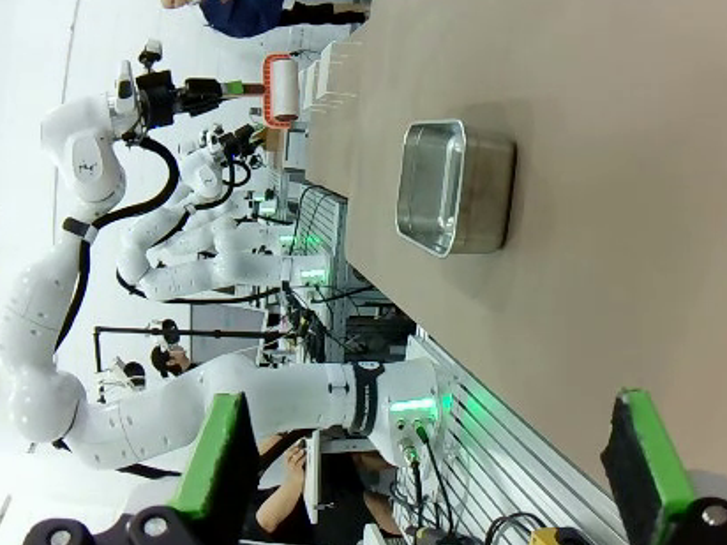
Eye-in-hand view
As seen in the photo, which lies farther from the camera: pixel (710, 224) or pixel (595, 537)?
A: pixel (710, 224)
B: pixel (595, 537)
B

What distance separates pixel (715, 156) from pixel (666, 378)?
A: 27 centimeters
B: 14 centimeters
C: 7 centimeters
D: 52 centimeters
B

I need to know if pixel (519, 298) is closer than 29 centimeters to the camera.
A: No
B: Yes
A

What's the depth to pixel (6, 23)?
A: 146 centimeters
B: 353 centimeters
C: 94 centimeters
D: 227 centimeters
B

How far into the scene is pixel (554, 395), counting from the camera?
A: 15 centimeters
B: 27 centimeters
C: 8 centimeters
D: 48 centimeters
D

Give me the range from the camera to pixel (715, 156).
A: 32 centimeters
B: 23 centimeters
A

